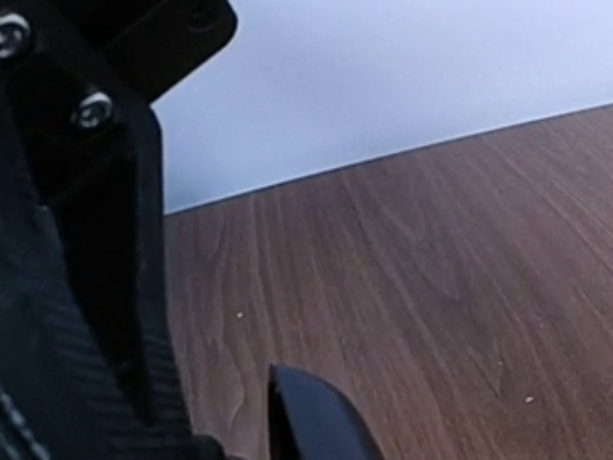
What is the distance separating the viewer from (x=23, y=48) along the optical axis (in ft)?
0.232

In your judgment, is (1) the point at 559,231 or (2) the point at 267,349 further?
(1) the point at 559,231

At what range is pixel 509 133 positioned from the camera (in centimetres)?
70.1

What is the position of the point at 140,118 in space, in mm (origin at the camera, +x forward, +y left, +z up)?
(97, 25, 18)

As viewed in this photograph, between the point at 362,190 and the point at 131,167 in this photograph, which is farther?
the point at 362,190

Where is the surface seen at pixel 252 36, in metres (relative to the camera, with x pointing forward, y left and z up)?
(0.660, 0.052, 0.204)

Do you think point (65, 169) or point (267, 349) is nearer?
point (65, 169)

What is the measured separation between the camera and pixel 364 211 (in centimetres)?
62.4

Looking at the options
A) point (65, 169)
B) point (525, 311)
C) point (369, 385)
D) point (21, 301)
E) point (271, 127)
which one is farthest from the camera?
point (271, 127)

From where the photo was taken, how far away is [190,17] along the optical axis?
106 millimetres

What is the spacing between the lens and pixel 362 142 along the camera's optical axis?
29.43 inches

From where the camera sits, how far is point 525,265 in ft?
1.678

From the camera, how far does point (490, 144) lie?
26.94 inches

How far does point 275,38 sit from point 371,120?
0.147m

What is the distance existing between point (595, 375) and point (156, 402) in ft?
1.342

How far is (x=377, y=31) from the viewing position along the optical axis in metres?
0.684

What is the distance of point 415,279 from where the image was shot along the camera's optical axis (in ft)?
1.717

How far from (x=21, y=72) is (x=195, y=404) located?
41.1 cm

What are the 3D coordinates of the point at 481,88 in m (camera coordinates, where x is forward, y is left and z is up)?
(0.739, -0.210, 0.169)

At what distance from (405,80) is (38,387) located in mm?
705

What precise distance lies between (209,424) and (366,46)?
17.54 inches

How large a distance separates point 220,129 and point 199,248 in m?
0.156

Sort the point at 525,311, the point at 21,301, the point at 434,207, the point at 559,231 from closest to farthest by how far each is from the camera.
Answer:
the point at 21,301 < the point at 525,311 < the point at 559,231 < the point at 434,207
